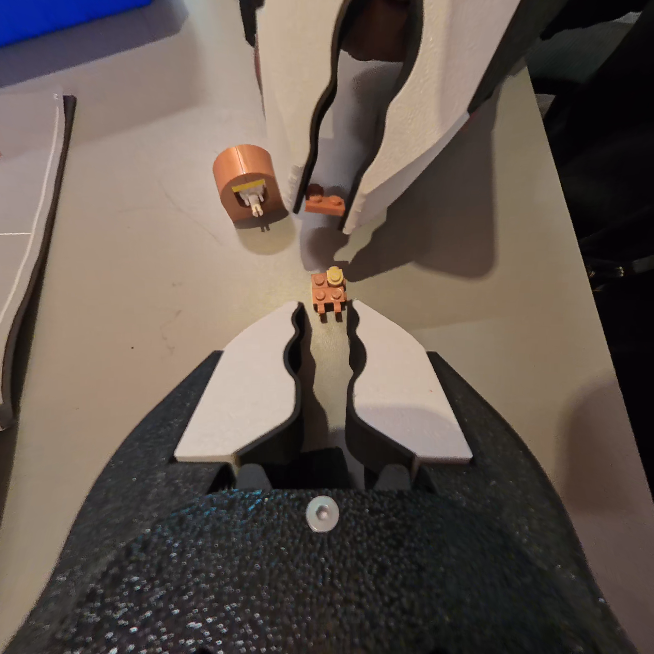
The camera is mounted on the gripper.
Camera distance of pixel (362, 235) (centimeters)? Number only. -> 16
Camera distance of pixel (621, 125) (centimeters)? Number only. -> 17
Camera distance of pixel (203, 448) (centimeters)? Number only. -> 6
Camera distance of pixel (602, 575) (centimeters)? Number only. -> 12
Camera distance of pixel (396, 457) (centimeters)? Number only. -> 6
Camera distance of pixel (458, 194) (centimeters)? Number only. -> 16
